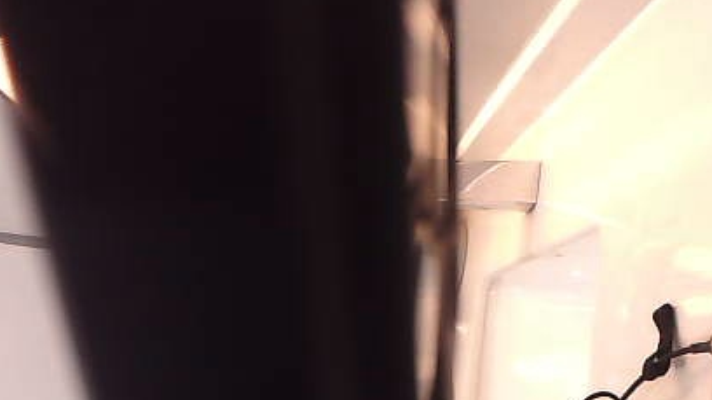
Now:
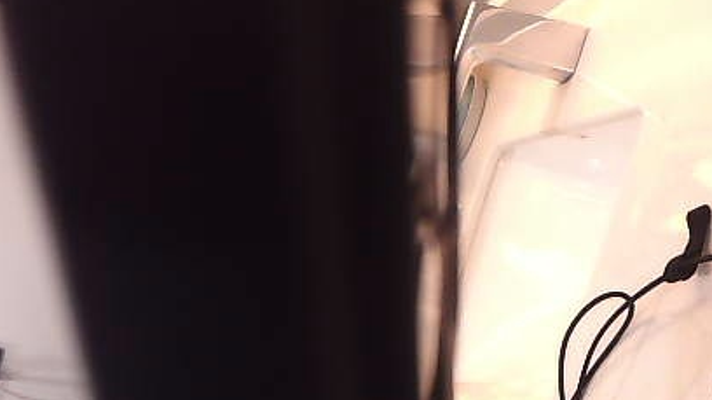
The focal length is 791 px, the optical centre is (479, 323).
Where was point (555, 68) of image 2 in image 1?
[520, 202]
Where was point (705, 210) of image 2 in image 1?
[667, 308]
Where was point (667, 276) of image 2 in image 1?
[646, 375]
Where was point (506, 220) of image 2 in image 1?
[505, 346]
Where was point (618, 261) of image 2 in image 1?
[607, 359]
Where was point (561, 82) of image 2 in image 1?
[527, 212]
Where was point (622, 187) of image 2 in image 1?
[596, 299]
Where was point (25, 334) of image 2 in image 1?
out of view
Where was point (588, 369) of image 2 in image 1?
out of view
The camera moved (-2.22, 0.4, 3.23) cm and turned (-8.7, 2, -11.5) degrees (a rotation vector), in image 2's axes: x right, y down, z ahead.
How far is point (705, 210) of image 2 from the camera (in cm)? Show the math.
Match in image 1: (667, 308)
Lens distortion: small
Without the rotation = (667, 308) rotated by (8.7, -2, 11.5) degrees = (651, 223)
Parallax in x = 651 - 705 = -54 px
Pixels from centre = 651 - 479 = 172 px
Depth = (focal length · move right - pixels from centre · move ahead) / parallax = (791 · (-2.22) - 172 · 3.23) / (-54) = (-1756.02 - 555.56) / (-54) = -2311.58 / (-54) = 42.8 cm
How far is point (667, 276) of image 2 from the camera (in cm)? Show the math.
Match in image 1: (646, 375)
Lens distortion: small
Without the rotation = (646, 375) rotated by (8.7, -2, 11.5) degrees = (616, 285)
Parallax in x = 616 - 667 = -51 px
Pixels from centre = 616 - 479 = 137 px
Depth = (focal length · move right - pixels from centre · move ahead) / parallax = (791 · (-2.22) - 137 · 3.23) / (-51) = (-1756.02 - 442.51) / (-51) = -2198.53 / (-51) = 43.1 cm
